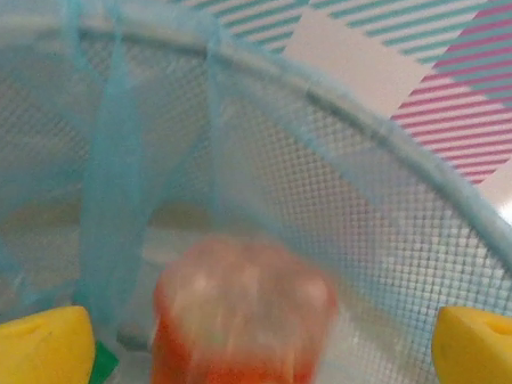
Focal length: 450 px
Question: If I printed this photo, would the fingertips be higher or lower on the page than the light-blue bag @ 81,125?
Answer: lower

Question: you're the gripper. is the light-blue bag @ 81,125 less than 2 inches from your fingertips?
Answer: nope

